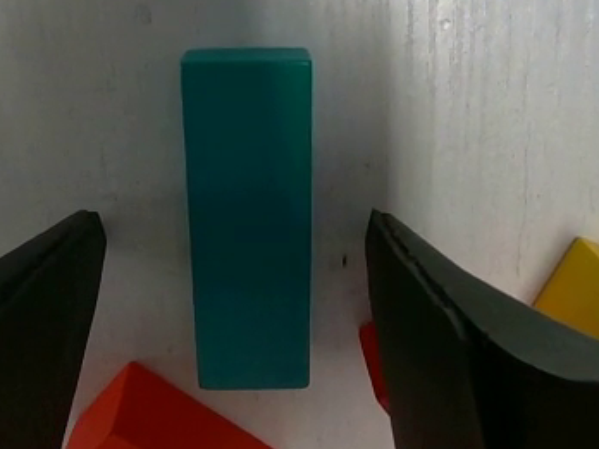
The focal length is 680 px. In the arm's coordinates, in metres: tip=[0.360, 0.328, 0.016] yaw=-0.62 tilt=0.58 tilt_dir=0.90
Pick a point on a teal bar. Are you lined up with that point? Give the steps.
Teal bar: pixel (248, 145)
Where the gripper would land: (233, 228)
Offset right in the image ≈ 0.003 m
Offset up in the image ≈ 0.023 m
Image right, in the arm's axes = (cos(yaw), sin(yaw)) = (cos(-0.62), sin(-0.62)) = (0.814, -0.581)
Image up, in the arm's axes = (-sin(yaw), cos(yaw)) = (0.581, 0.814)
Move = offset right × image right + offset up × image up = 0.003 × (0.814, -0.581) + 0.023 × (0.581, 0.814) = (0.016, 0.017) m
New position = tip + move = (0.360, 0.328) + (0.016, 0.017) = (0.376, 0.345) m
Length of the move = √(0.016² + 0.017²) = 0.023 m
Lined up (within 0.02 m)? 0.023 ≥ 0.02, so no
